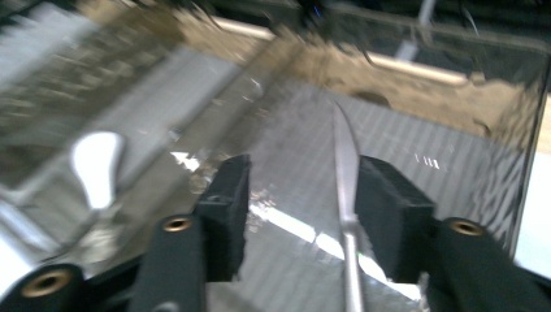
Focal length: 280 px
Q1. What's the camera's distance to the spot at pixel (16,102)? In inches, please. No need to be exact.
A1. 9 in

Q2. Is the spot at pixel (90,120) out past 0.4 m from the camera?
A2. nope

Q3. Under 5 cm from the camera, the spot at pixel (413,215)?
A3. nope

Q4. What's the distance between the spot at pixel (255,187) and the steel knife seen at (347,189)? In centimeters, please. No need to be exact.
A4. 7 cm

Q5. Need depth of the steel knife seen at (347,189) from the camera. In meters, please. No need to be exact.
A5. 0.22 m

